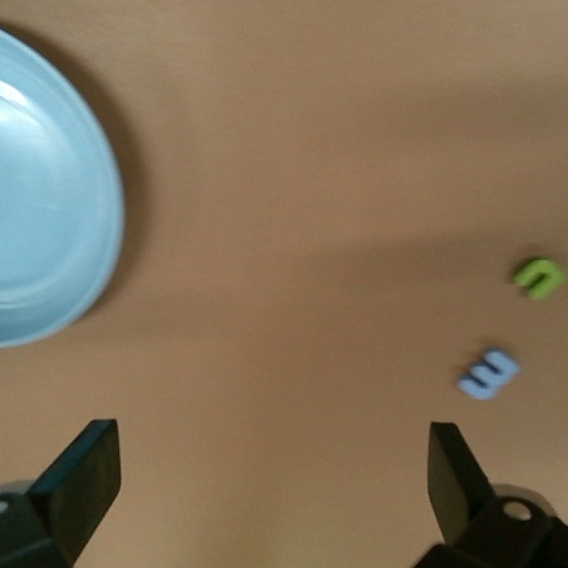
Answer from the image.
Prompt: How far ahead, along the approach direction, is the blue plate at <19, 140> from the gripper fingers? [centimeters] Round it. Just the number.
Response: 16

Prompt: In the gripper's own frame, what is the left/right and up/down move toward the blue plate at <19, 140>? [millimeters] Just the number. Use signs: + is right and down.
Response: -162, -116

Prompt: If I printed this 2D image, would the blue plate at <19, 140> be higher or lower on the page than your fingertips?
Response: higher

